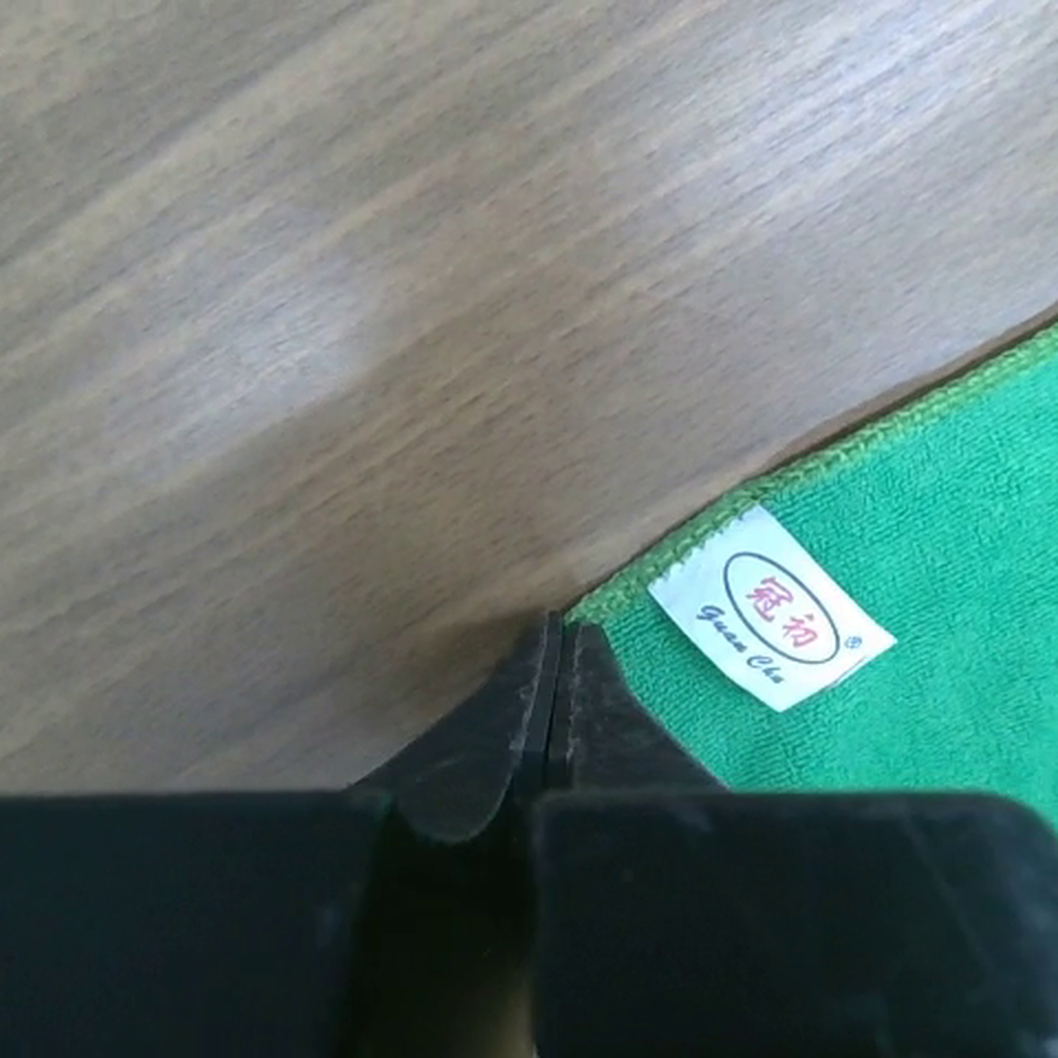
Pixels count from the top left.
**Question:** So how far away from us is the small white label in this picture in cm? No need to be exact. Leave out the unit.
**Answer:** 15

